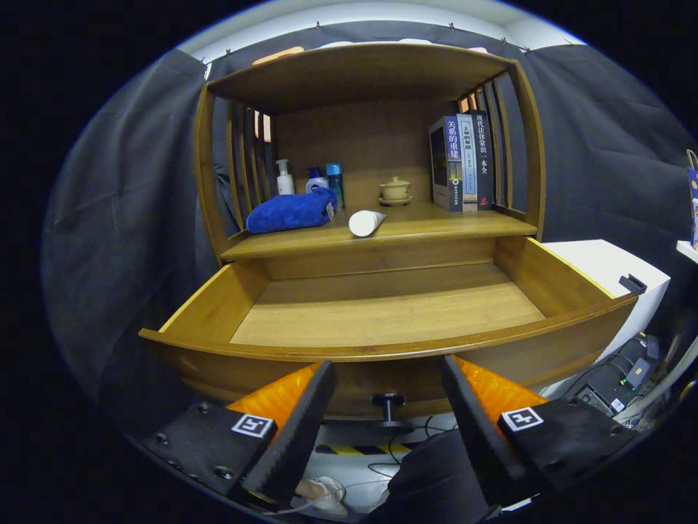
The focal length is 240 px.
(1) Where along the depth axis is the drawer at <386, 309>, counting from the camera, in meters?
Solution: 0.369 meters
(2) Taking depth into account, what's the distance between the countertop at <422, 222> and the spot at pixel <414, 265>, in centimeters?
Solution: 12.2 centimeters
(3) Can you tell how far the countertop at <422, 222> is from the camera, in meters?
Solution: 0.402 meters
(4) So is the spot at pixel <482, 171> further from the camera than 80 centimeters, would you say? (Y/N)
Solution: N
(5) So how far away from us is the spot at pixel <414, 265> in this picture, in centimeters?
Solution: 48.5 centimeters
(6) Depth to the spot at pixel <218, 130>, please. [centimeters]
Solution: 88.2 centimeters
